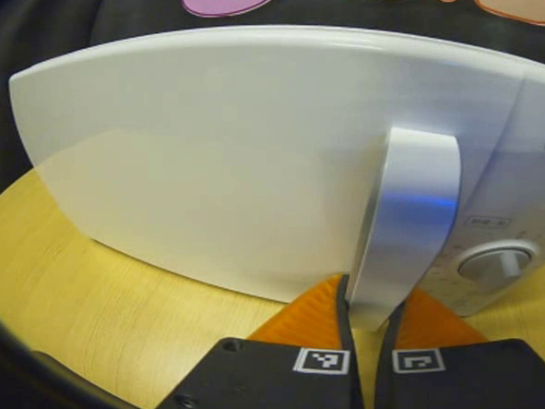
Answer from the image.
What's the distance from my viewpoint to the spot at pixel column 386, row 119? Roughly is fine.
Its depth is about 8cm.
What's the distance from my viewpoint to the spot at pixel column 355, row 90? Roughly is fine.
Maybe 8cm.
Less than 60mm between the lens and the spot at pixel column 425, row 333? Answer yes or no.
no
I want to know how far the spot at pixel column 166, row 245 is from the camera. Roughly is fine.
The spot at pixel column 166, row 245 sits about 21cm away.
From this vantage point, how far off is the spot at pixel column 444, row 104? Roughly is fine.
It's roughly 7cm from the lens.
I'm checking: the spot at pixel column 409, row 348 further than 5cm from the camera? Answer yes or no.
yes
